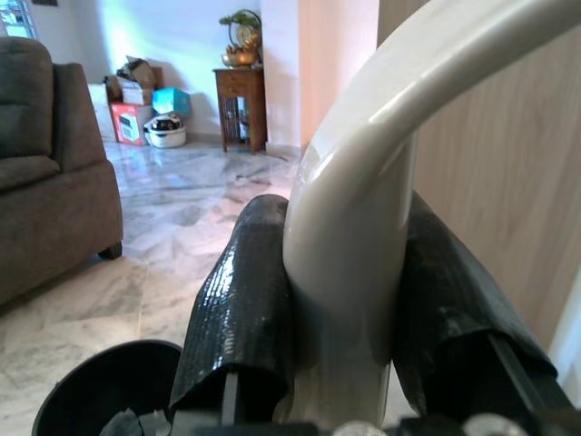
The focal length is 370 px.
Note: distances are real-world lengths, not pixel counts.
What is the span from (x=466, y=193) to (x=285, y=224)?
872 mm

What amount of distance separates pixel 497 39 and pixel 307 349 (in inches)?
2.76

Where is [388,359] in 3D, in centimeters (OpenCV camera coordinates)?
(2.0, 2.9, 7.5)

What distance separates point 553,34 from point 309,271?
0.227 feet

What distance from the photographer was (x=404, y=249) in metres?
0.063

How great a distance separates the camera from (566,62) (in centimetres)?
66.7

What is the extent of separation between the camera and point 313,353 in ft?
0.228

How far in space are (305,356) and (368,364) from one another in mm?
12

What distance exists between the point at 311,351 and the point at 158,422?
0.999 meters

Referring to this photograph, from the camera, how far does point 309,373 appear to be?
0.239ft

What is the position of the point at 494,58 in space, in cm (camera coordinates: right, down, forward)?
(4.1, -3.1, 7.3)

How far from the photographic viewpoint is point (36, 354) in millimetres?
1175

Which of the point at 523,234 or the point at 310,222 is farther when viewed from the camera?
the point at 523,234

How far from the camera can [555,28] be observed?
0.240 ft

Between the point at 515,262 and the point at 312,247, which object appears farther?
the point at 515,262

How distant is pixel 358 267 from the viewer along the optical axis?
0.059 m

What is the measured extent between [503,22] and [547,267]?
3.055 ft

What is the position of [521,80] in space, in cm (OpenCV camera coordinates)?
(44.8, -26.2, 71.2)

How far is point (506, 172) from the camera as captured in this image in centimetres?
78.7

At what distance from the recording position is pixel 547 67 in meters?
0.684

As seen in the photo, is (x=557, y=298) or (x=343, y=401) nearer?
(x=343, y=401)
